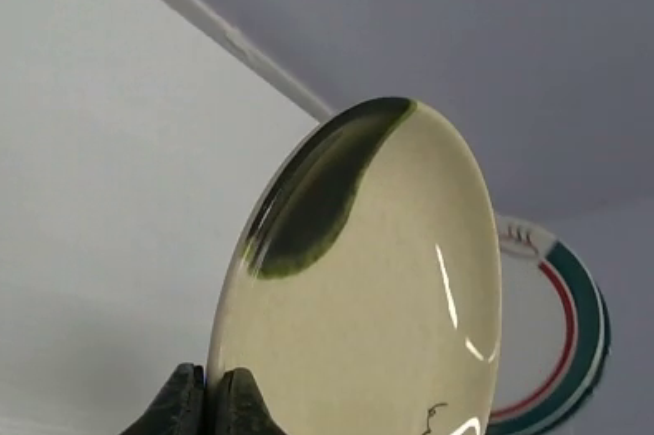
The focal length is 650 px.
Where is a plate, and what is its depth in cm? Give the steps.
Location: (558, 331)
Opposite edges: (546, 431), (555, 236)
Size in pixels = sqrt((555 - 546)^2 + (431 - 236)^2) = 195 px
True size ≈ 16.0 cm
Distance from the camera = focal length * true size / size in pixels = 650 * 16.0 / 195 = 53.3 cm
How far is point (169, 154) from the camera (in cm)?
45.8
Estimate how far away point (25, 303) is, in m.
0.34
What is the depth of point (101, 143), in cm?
41.0
